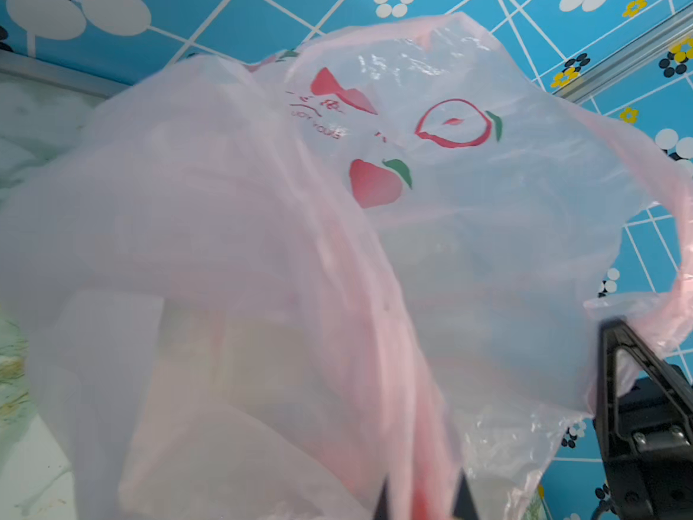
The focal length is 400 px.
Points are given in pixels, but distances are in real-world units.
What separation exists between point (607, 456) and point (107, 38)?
569 millimetres

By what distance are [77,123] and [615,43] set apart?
78.4cm

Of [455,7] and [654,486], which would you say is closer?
[654,486]

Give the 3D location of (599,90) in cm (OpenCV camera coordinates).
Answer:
(49.2, -30.6, 66.9)

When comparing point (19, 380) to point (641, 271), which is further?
point (641, 271)

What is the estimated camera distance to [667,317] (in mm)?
215

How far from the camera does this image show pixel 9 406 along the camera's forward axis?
1.167 feet

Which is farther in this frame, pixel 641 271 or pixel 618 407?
pixel 641 271

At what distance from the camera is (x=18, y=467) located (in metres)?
0.350

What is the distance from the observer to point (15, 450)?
35.1cm

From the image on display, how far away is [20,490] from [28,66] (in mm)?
348

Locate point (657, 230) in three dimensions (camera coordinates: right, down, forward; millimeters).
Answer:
(552, -45, 617)

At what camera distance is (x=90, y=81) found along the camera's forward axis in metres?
0.472

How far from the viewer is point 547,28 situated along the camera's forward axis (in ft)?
1.766

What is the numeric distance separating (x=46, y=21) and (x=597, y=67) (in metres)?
0.798

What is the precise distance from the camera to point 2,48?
438mm

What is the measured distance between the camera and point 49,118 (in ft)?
1.387

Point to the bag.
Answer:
(260,244)
